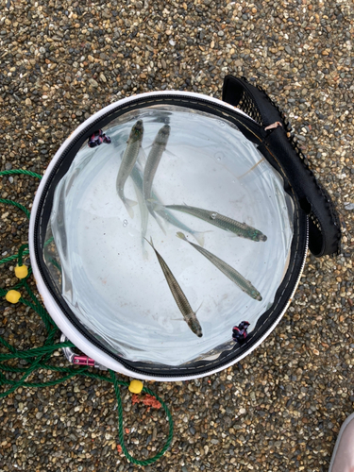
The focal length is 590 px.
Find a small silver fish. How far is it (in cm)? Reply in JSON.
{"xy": [221, 222], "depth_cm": 49.7}
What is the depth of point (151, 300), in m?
0.487
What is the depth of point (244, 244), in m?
0.489
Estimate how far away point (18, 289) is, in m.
0.507
